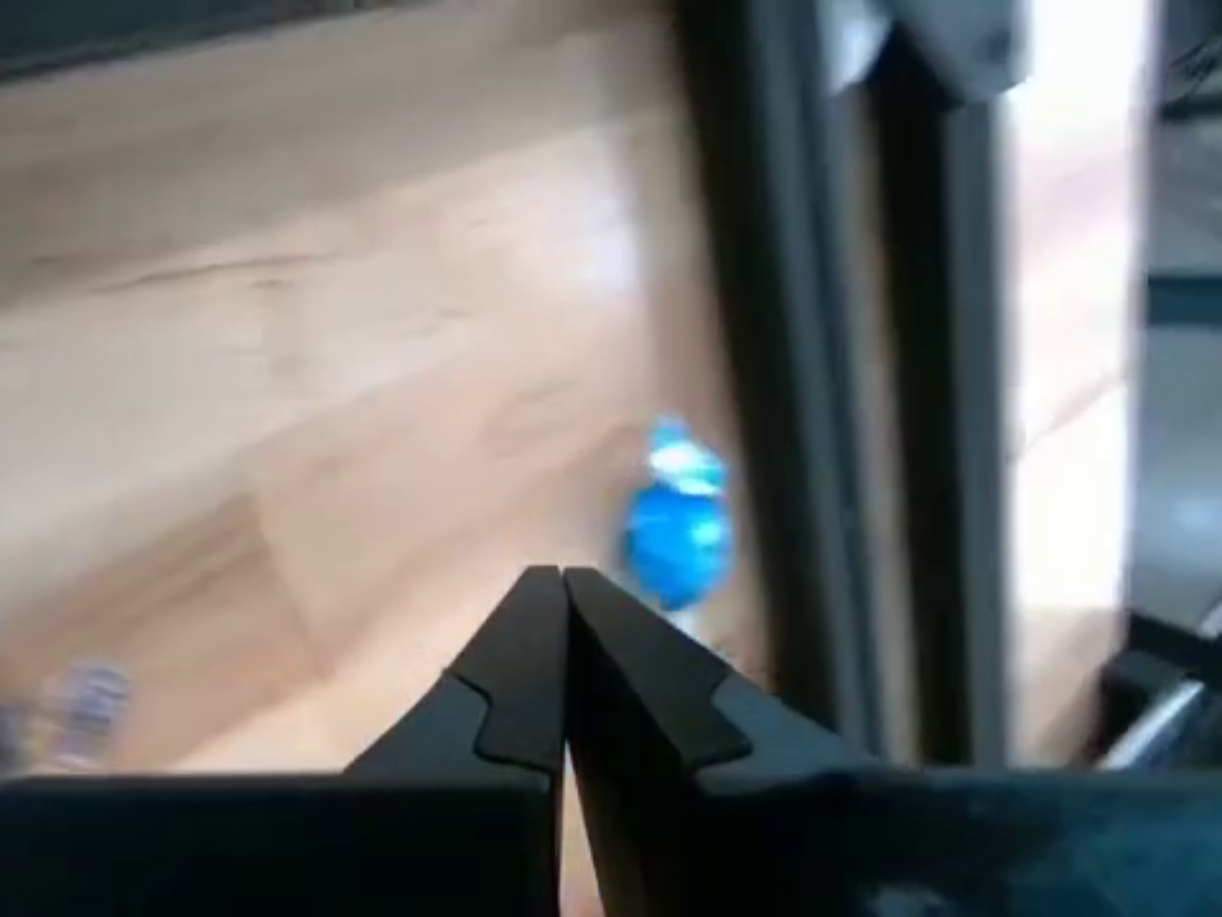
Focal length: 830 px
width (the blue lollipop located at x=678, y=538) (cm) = 2.0
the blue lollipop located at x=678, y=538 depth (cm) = 16.4
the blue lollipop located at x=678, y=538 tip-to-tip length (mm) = 39
